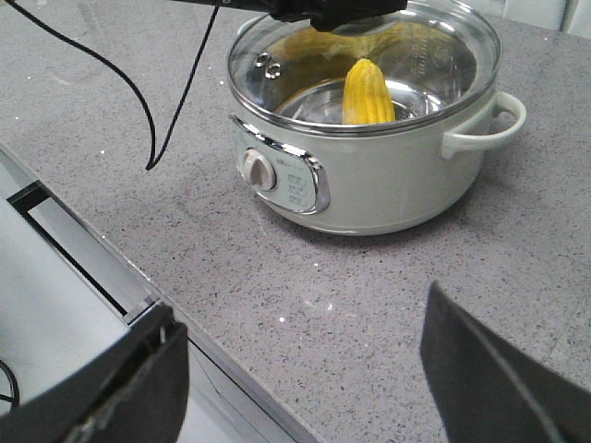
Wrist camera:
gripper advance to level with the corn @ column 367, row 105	0.330 meters.
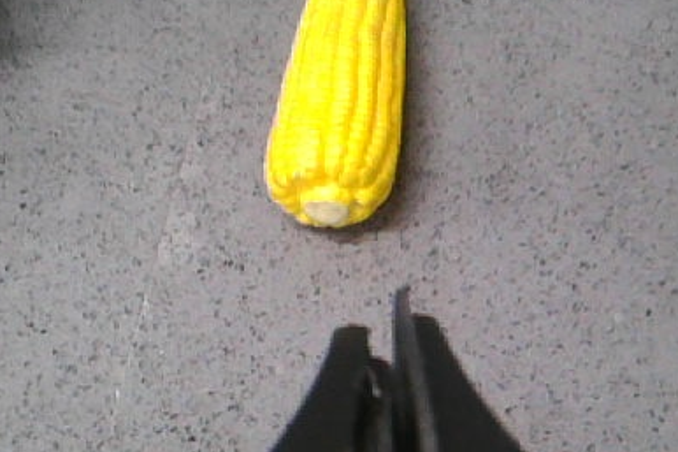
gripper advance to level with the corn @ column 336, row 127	0.207 meters.
